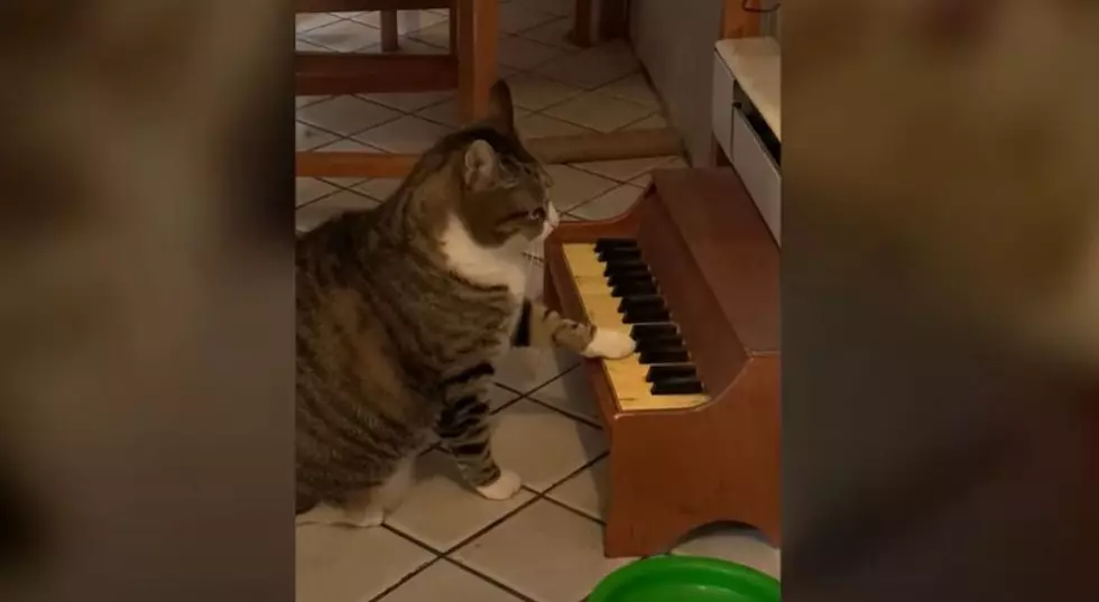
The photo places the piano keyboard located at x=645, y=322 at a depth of 6.4 feet.
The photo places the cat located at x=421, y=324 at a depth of 6.1 feet.
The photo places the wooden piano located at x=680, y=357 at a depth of 6.2 feet.
